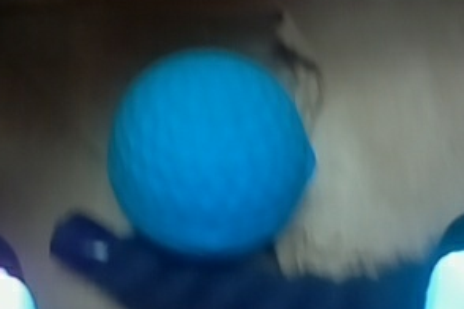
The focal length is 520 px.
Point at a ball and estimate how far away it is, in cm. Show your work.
Pixel: (212, 156)
Opposite edges: (119, 109), (298, 198)
Span in pixels = √((298 − 119)² + (198 − 109)²) = 200 px
Physical span ≈ 3.9 cm
Distance = focal length × physical span ÷ span in pixels = 520 × 3.9 ÷ 200 = 10.1 cm
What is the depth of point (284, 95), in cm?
10.6
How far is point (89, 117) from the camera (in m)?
0.136
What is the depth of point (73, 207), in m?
0.127
